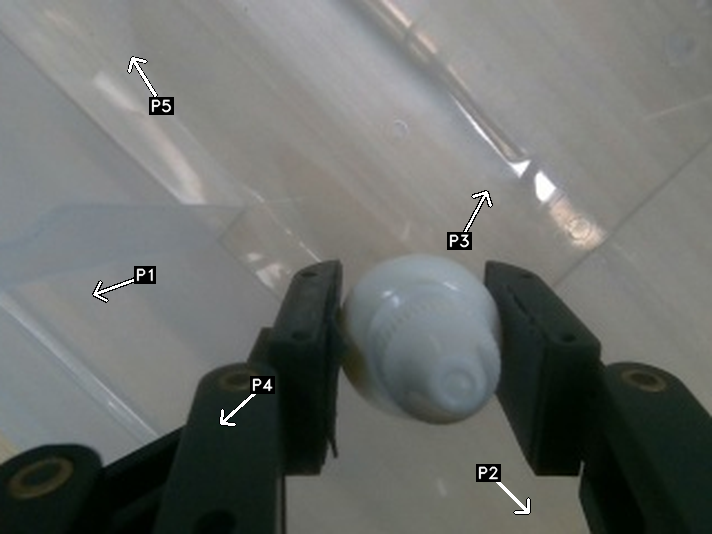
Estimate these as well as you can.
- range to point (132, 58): 0.160m
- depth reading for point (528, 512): 0.177m
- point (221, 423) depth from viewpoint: 0.061m
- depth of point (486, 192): 0.160m
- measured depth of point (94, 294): 0.174m
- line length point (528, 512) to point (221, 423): 0.159m
